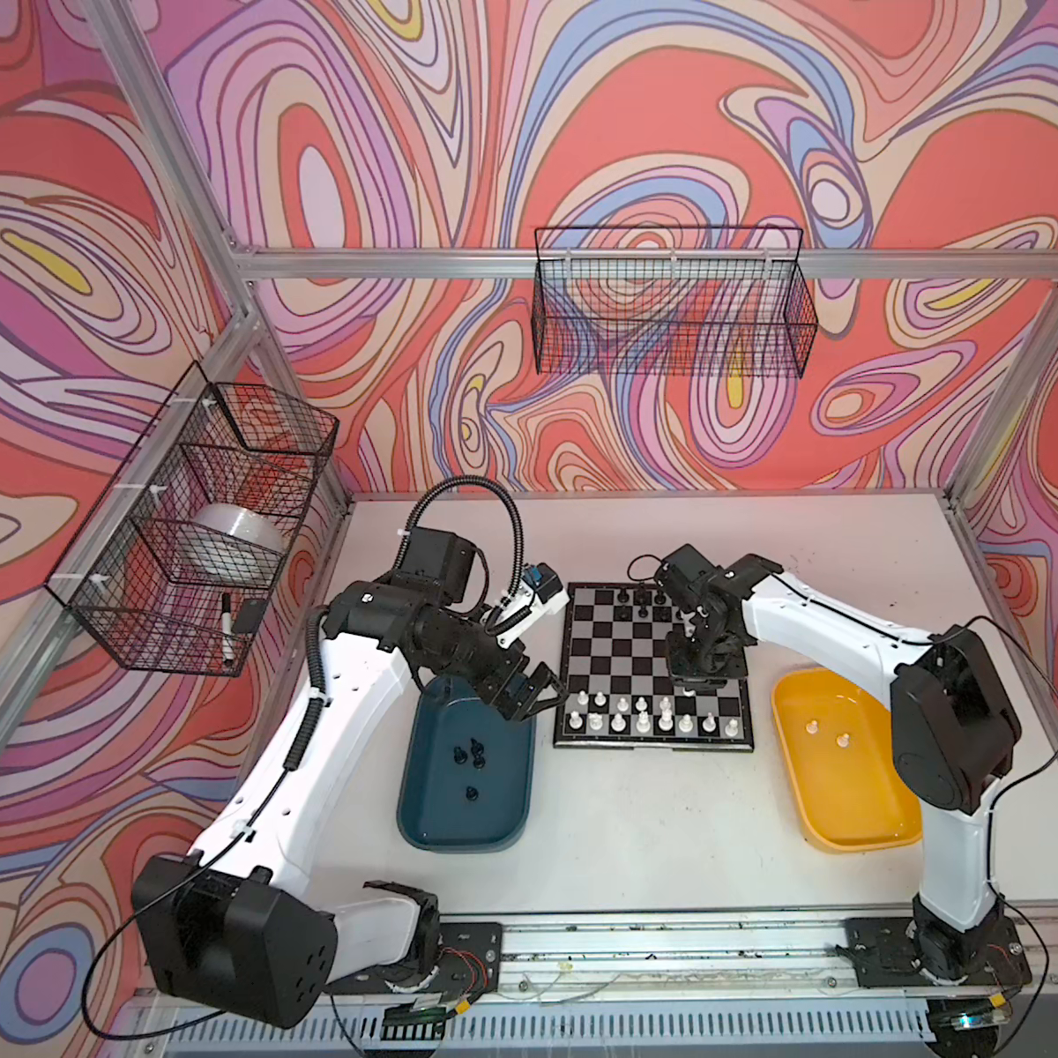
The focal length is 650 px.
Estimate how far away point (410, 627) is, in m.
0.525
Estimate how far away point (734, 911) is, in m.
0.798
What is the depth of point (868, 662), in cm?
55.1
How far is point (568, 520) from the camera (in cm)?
127.0
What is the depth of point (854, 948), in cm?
75.2
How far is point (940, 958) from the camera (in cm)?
66.0
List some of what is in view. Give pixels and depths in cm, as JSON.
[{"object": "black pieces in teal tray", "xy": [478, 755], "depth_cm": 89.2}]
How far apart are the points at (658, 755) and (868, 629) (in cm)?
43.7
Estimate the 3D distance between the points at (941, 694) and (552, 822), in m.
0.552
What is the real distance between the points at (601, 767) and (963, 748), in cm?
51.6
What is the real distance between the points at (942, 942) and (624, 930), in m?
0.349
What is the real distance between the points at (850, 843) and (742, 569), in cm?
37.1
